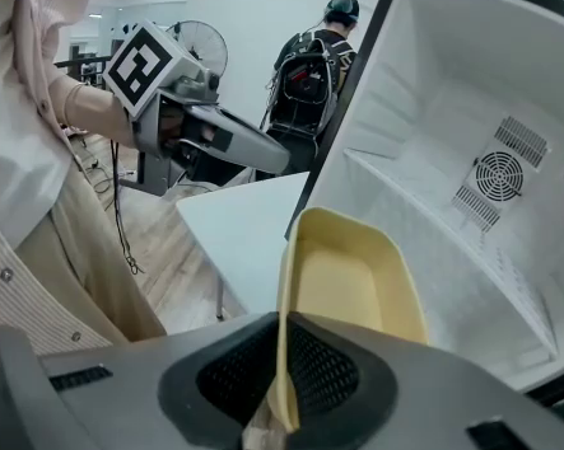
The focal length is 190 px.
[request] I want to know how far the container at pixel (x=358, y=280) is from the camera. No need to be exact.
[reply] Estimated at 0.17 meters.
[request] What's the z-distance of point (x=182, y=65) from the camera? No need to be exact.
[reply] Estimated at 0.12 meters.
[request] Estimate the distance between the camera and point (x=224, y=102). No need to be exact.
[reply] The camera is 2.09 meters from point (x=224, y=102).
[request] Give me the depth of point (x=233, y=210). No need to be exact.
[reply] Close to 0.43 meters.
[request] Looking at this photo, what's the depth of point (x=416, y=238)? No need to be exact.
[reply] I'd estimate 0.34 meters.
[request] How much farther away does point (x=186, y=257) sit than point (x=380, y=115)? No need to be exact.
[reply] It's 0.94 meters deeper.
